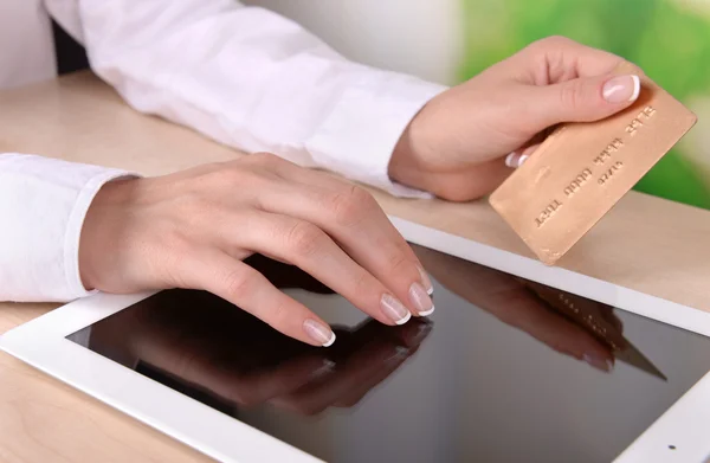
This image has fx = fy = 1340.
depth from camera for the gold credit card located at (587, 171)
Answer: Approx. 533 millimeters.
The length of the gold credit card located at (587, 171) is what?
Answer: Approx. 82 millimeters.
